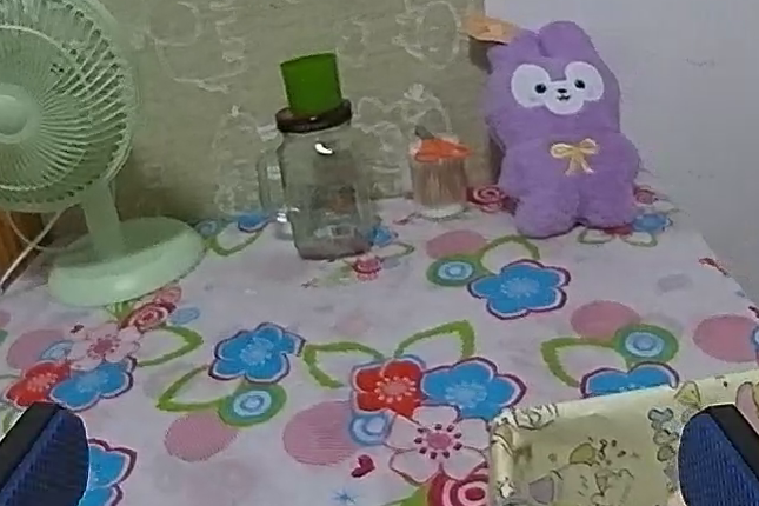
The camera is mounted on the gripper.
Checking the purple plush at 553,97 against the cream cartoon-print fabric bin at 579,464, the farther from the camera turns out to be the purple plush.
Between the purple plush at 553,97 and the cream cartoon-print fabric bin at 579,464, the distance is 0.437m.
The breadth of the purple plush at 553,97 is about 0.122m.
